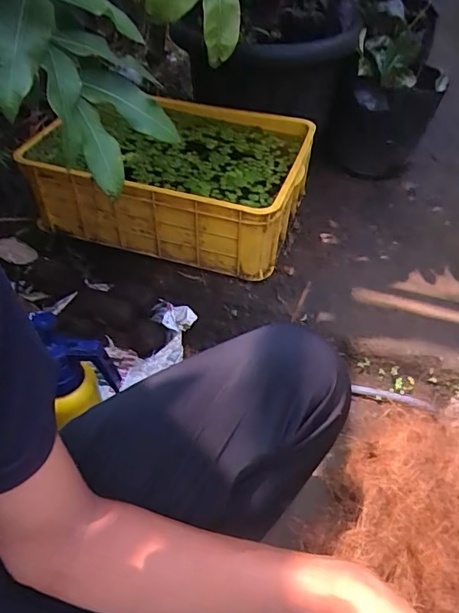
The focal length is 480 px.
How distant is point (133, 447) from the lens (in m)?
0.452

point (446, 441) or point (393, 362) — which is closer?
point (446, 441)

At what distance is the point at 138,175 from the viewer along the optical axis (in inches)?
40.37

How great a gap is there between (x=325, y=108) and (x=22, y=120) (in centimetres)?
85.3

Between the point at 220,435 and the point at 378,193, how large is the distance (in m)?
1.049

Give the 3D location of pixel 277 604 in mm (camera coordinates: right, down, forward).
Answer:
(36, 225, 366)

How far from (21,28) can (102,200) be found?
1.958 ft

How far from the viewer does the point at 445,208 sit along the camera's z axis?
1.206m

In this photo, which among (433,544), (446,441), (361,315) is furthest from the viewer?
(361,315)

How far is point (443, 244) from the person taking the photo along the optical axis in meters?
1.126

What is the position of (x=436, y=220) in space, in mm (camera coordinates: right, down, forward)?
(511, -213, 1195)

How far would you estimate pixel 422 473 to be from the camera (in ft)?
2.198

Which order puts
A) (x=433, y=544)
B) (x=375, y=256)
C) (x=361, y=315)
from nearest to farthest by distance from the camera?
1. (x=433, y=544)
2. (x=361, y=315)
3. (x=375, y=256)

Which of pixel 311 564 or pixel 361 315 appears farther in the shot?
pixel 361 315

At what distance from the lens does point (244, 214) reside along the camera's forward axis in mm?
934

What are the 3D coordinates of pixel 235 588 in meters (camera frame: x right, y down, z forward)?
(0.004, 0.218, 0.373)

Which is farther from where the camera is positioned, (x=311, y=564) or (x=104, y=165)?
(x=104, y=165)

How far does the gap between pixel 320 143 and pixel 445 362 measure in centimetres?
72.4

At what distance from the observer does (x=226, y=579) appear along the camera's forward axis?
1.233 ft

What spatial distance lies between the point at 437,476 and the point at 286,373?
367 millimetres

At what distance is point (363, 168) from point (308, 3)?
0.427m

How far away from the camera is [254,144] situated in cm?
114.5

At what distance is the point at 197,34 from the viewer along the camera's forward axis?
1.140 metres
